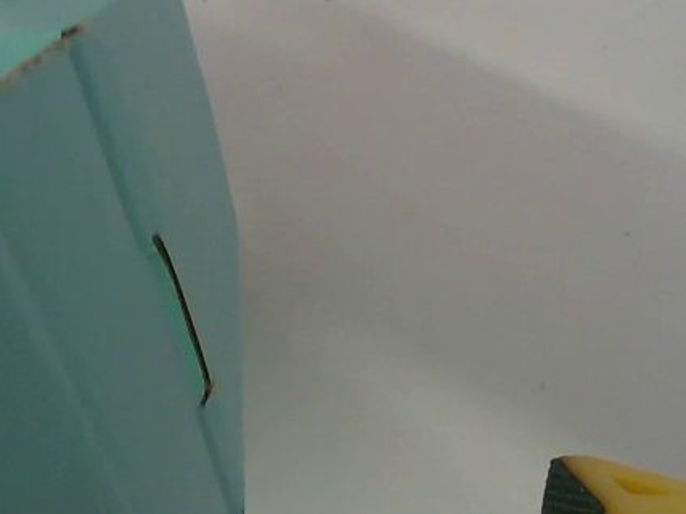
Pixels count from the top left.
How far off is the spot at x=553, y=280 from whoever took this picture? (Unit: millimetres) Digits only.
275

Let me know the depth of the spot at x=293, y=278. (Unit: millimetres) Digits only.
300

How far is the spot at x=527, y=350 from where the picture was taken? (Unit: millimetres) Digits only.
263

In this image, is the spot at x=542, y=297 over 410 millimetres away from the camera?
no

